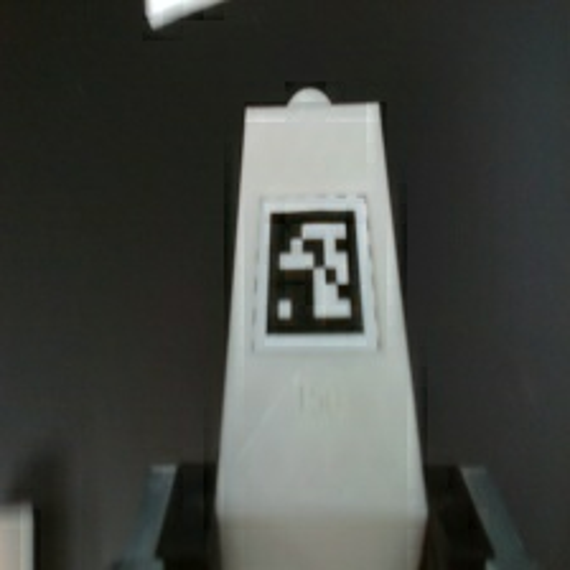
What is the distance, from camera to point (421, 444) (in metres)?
0.182

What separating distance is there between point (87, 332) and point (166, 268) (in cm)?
4.4

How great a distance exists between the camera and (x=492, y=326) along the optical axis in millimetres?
187

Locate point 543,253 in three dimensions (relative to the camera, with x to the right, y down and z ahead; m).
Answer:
(0.120, -0.007, 0.190)

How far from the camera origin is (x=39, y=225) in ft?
0.722

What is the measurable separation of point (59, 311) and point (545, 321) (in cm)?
23.9

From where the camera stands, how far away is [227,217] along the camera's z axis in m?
0.210

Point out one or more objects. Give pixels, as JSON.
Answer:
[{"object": "smooth white plastic leg block", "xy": [319, 421]}]

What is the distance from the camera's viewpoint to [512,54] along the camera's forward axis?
0.208m

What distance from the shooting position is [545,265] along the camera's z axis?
0.621 feet

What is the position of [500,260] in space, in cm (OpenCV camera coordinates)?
(10.0, -0.5, 19.2)

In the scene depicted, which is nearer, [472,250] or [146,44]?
[472,250]

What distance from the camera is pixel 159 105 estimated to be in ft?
0.739

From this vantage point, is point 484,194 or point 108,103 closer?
point 484,194

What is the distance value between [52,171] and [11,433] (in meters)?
0.081

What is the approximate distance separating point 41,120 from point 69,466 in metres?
0.114

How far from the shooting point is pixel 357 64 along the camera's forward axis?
21.7 centimetres
